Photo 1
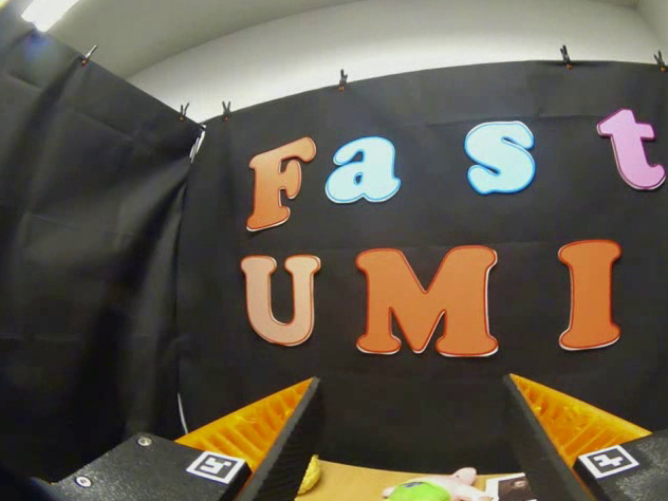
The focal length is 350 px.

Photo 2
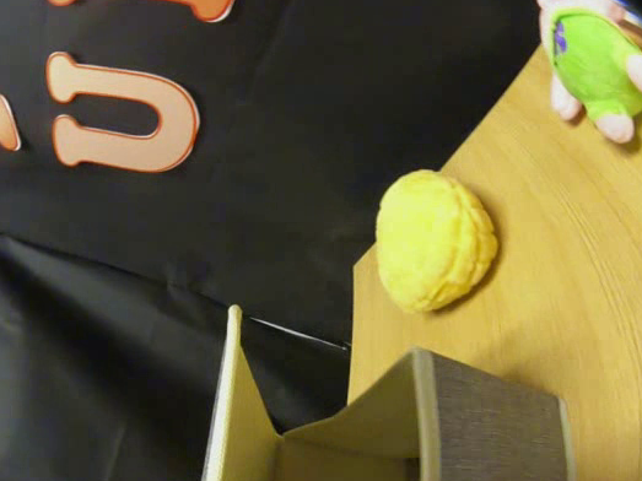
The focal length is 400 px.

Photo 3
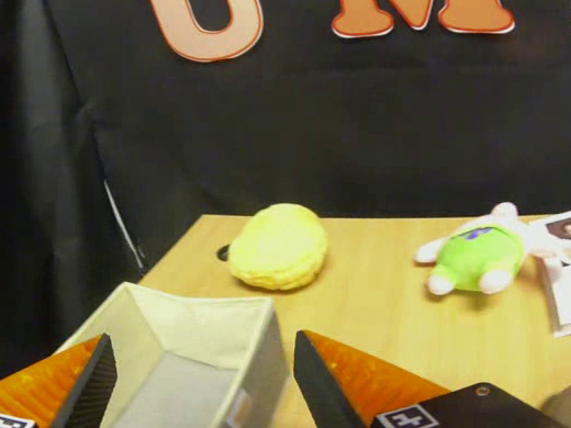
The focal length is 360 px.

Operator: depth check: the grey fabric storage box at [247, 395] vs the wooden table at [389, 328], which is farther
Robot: wooden table
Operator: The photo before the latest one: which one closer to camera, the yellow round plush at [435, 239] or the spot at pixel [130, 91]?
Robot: yellow round plush at [435, 239]
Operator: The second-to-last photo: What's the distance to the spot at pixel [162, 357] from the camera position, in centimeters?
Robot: 81.9
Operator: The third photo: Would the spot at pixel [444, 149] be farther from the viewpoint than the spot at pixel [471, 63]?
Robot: yes
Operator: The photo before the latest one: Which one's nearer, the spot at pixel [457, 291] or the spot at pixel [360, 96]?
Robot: spot at pixel [457, 291]
